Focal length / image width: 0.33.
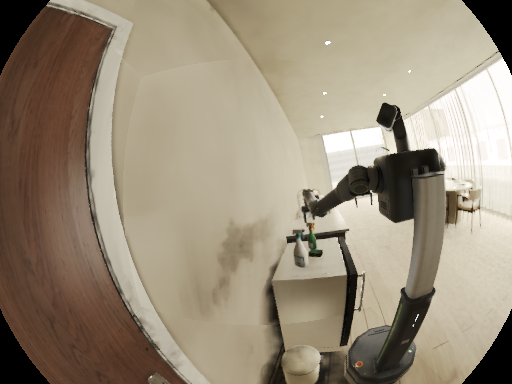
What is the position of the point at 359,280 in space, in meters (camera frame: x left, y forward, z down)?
(-1.349, 1.713, 1.154)

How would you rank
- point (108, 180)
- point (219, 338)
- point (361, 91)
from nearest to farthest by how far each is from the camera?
1. point (108, 180)
2. point (219, 338)
3. point (361, 91)

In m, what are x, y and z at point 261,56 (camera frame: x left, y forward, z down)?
(-0.069, 1.661, -1.708)

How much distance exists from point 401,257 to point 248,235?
2.53m

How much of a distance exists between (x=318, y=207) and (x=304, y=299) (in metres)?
0.59

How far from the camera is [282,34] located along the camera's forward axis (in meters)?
1.28

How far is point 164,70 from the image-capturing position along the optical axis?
0.41 meters

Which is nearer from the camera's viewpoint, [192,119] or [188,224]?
[188,224]

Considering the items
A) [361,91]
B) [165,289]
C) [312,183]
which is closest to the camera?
[165,289]

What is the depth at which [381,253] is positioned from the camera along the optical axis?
6.899 ft

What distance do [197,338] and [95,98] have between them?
686 mm

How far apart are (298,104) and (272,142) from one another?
7.506 feet

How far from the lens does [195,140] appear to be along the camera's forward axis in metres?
0.56

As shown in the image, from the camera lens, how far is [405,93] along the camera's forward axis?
8.281ft

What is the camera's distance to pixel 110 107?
241mm

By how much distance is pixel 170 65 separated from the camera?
0.44 metres

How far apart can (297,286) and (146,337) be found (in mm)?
860

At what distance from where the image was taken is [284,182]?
203.4cm

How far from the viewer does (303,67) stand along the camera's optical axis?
6.476ft

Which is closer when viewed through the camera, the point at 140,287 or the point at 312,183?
the point at 140,287

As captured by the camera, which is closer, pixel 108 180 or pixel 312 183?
pixel 108 180

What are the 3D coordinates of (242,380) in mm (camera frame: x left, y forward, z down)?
(66, 452, 918)

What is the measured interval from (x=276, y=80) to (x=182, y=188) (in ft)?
8.58
